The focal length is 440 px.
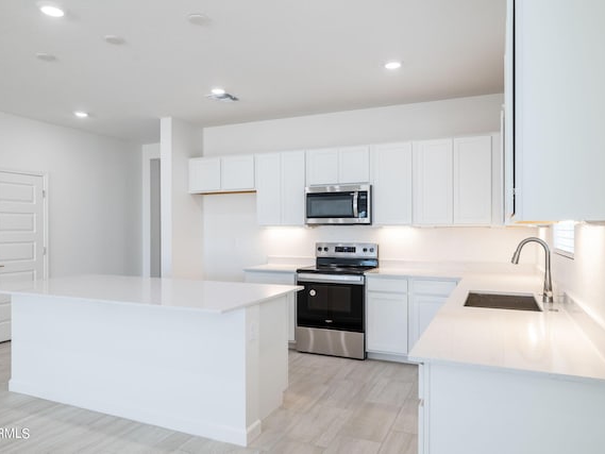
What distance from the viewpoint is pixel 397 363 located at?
425cm

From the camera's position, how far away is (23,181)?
5.14 metres

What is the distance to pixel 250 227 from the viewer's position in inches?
215

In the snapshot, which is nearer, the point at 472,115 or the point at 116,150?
the point at 472,115

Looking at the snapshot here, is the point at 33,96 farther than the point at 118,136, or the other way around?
the point at 118,136

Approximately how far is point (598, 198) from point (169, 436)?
2.57 metres

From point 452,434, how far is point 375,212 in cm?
312

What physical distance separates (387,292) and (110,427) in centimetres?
258

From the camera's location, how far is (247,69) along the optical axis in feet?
12.0

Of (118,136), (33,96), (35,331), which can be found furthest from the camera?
(118,136)

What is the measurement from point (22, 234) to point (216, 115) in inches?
105

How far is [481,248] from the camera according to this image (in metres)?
4.42

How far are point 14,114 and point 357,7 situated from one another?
432 cm

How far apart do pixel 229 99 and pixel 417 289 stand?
260 centimetres

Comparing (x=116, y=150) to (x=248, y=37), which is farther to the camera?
(x=116, y=150)

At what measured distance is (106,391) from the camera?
304cm

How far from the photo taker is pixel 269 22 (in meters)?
2.84

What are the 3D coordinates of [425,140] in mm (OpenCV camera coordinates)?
(1192, -833, 4303)

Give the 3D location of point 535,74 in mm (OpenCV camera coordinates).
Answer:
(728, -476, 1399)

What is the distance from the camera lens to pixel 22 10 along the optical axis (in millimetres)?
2630

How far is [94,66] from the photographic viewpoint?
139 inches

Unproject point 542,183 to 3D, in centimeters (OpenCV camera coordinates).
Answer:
(75, -14, 140)

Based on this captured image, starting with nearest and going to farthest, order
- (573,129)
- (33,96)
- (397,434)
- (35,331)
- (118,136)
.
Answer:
(573,129), (397,434), (35,331), (33,96), (118,136)
